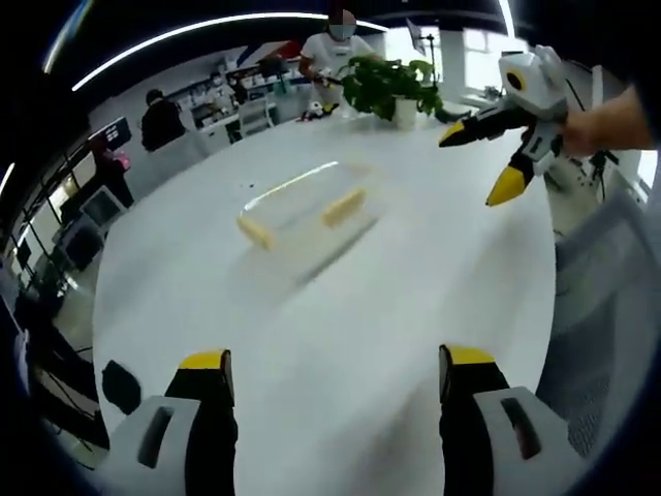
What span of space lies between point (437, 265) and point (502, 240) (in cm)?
12.6

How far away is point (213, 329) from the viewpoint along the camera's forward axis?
213mm

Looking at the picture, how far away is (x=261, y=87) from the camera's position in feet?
11.303

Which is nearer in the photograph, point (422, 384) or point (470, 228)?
point (422, 384)

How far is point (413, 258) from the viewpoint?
0.253m

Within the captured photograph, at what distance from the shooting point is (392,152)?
499 mm

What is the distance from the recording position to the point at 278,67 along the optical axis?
2901 mm

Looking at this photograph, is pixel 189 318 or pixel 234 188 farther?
pixel 234 188

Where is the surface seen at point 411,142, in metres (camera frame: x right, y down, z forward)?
(0.218, -0.306, 0.552)

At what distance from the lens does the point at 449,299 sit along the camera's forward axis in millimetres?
206

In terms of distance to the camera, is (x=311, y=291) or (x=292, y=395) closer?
(x=292, y=395)

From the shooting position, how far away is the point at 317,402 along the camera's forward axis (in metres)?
0.153

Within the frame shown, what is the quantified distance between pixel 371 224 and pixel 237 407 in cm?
28.0

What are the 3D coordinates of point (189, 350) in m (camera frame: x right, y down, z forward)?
(-0.170, 0.119, 0.193)

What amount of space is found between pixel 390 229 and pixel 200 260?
0.293 m

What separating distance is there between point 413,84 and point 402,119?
143mm

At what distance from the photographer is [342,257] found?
0.884 ft

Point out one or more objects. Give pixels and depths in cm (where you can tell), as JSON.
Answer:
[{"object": "clear container", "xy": [305, 211]}, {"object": "yellow latch", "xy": [344, 207], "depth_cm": 23.2}, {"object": "potted plant", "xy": [389, 88], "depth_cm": 55.5}, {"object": "white table", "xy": [342, 342], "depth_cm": 19.2}]
